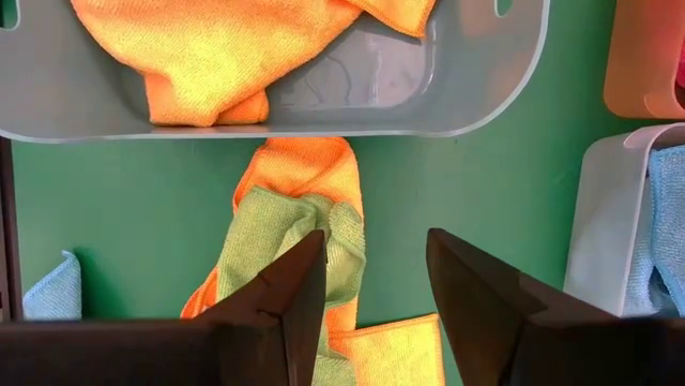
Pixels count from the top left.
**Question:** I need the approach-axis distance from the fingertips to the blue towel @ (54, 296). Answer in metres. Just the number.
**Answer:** 0.126

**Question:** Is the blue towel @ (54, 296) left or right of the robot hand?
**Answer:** left

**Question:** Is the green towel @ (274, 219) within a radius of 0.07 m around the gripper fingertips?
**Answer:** No

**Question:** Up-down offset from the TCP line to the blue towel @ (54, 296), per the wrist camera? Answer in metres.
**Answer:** down by 0.113

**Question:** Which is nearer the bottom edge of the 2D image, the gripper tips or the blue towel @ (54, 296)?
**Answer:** The blue towel @ (54, 296)

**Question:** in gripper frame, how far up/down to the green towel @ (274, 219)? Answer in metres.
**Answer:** down by 0.049

